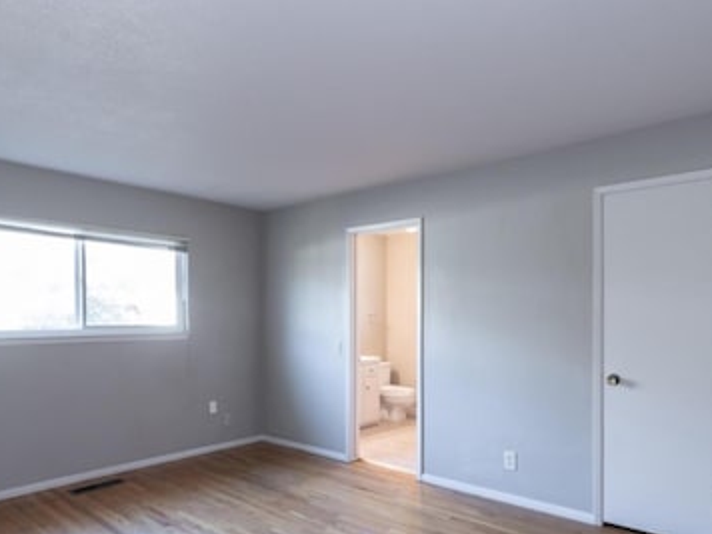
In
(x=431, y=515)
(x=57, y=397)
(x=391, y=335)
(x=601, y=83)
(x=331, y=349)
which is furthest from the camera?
(x=391, y=335)

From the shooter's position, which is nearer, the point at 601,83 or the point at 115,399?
the point at 601,83

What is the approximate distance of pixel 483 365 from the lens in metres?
3.68

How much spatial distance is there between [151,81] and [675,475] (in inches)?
136

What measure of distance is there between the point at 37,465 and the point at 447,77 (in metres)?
3.85

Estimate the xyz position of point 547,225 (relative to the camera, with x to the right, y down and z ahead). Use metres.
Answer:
(1.26, -0.25, 3.48)

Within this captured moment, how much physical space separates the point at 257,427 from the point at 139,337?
1604 millimetres

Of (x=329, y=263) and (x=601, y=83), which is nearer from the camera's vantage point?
(x=601, y=83)

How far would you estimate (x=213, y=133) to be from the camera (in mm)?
3238

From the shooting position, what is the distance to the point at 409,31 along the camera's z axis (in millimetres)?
2134

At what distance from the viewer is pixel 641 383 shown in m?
2.99

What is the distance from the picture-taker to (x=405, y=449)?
16.4ft

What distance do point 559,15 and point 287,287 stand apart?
146 inches

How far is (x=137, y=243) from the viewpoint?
180 inches

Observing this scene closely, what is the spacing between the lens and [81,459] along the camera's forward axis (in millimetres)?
3962

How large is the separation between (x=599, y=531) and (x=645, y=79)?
2.51 meters

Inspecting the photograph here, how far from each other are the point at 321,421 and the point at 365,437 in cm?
99

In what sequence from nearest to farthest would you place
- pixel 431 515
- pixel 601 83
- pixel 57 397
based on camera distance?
pixel 601 83 < pixel 431 515 < pixel 57 397

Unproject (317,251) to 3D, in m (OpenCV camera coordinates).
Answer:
(-0.37, -0.12, 4.99)

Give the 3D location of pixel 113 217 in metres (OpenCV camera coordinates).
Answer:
(-2.00, -0.38, 4.35)

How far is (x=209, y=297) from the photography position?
4967 mm

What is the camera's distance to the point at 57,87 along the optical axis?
2639 millimetres

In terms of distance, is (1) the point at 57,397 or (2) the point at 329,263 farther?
(2) the point at 329,263
